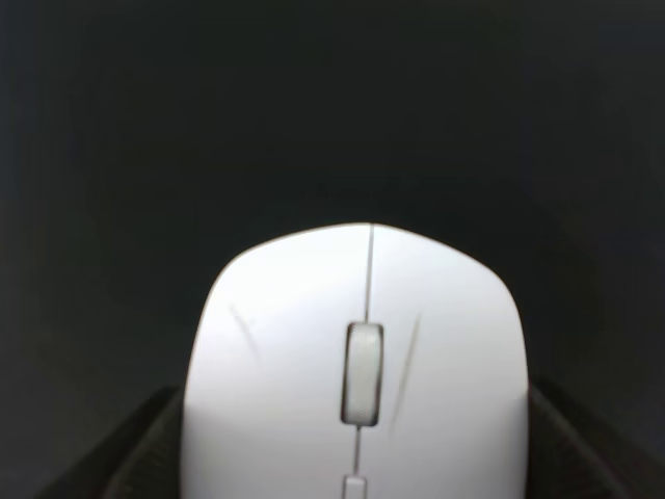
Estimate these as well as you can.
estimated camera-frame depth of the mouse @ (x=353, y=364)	112 mm
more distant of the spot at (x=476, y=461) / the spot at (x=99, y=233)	The spot at (x=99, y=233)
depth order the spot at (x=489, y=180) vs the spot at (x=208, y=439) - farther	The spot at (x=489, y=180)
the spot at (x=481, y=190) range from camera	172 mm
